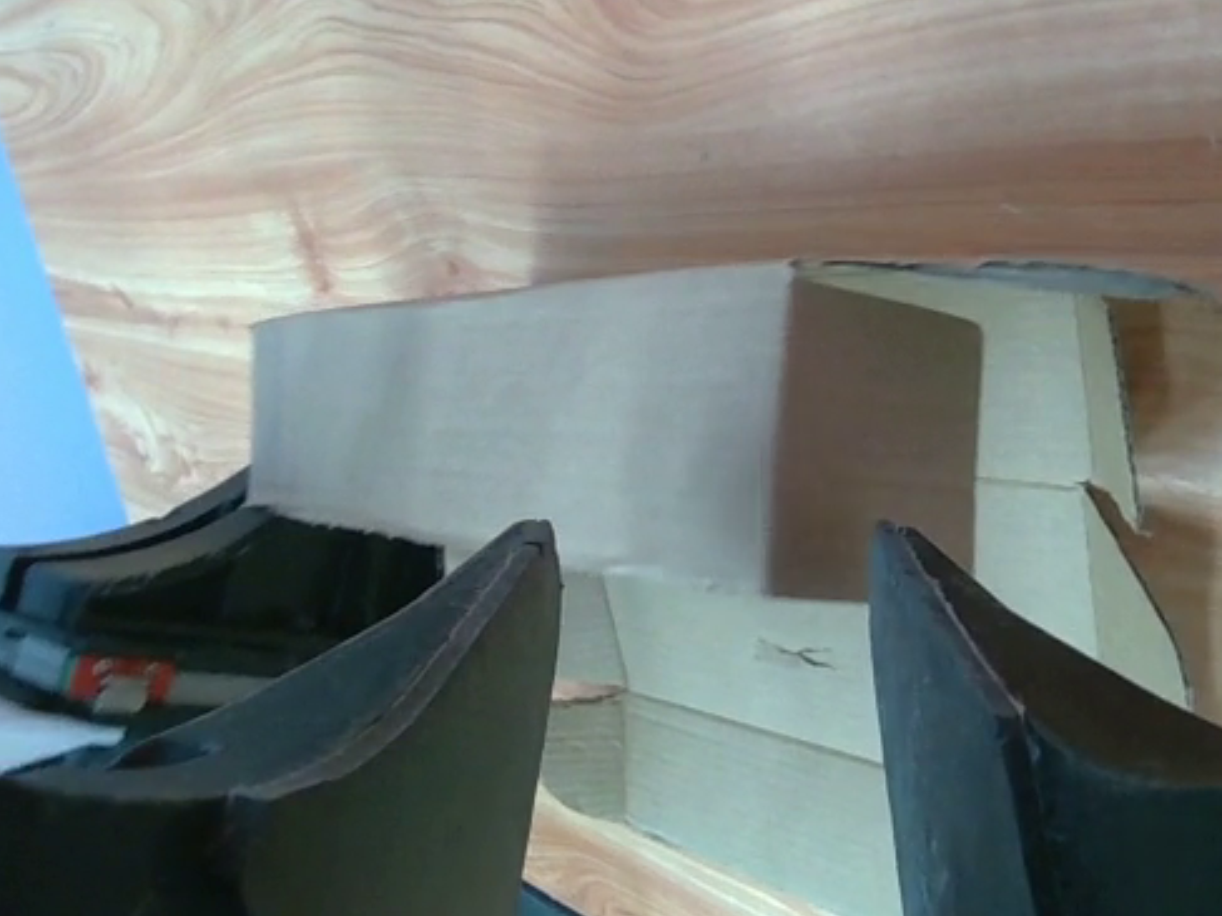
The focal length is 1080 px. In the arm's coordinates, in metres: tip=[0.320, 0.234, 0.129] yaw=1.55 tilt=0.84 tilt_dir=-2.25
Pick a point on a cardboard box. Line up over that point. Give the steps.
Cardboard box: pixel (726, 412)
Spot straight below the gripper: (711, 524)
Offset right in the picture: about -0.003 m
Offset up in the picture: about 0.014 m
Picture right, in the arm's axes = (cos(yaw), sin(yaw)) = (cos(1.55), sin(1.55)) = (0.021, 1.000)
Picture up, in the arm's axes = (-sin(yaw), cos(yaw)) = (-1.000, 0.021)
Move = offset right * picture right + offset up * picture up = -0.003 * (0.021, 1.000) + 0.014 * (-1.000, 0.021) = (-0.014, -0.003) m
New position = tip + move = (0.320, 0.234) + (-0.014, -0.003) = (0.306, 0.231) m
Length of the move = sqrt((-0.014)^2 + (-0.003)^2) = 0.014 m
Already lined up (within 0.02 m)? 0.014 < 0.02, so yes
